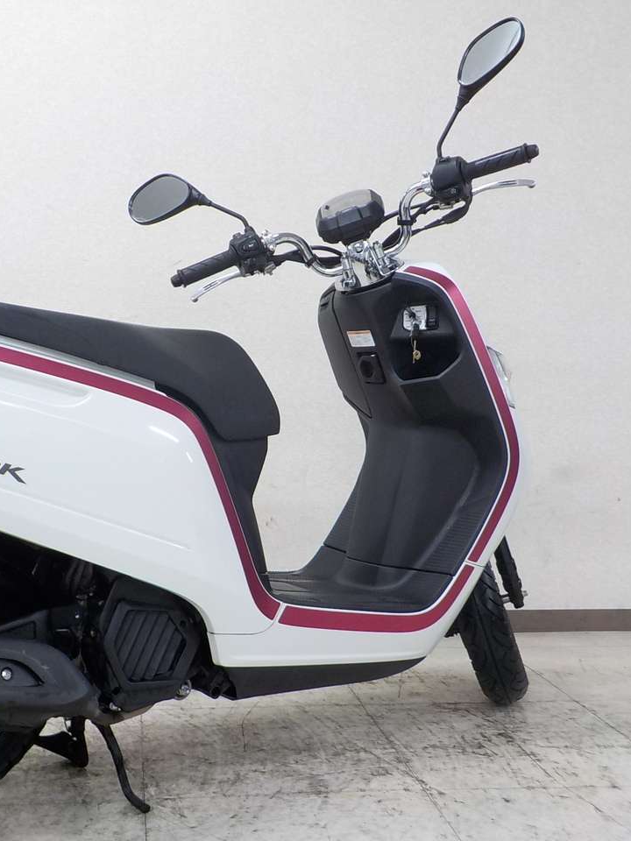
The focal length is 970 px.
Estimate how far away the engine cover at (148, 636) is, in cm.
156.2
